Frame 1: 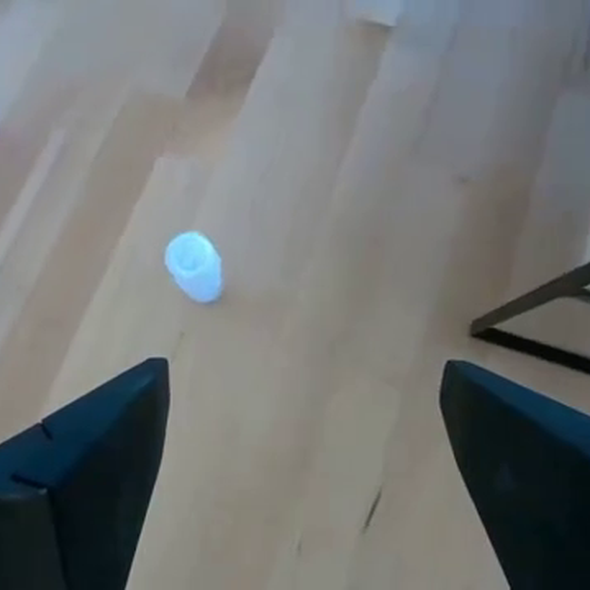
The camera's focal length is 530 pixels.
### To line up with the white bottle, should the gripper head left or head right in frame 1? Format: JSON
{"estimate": "left"}

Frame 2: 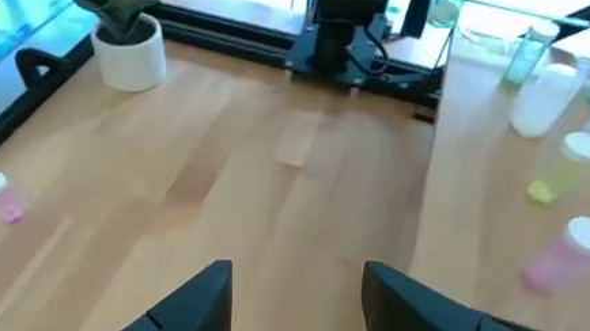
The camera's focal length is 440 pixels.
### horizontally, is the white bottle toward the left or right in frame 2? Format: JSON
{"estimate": "right"}

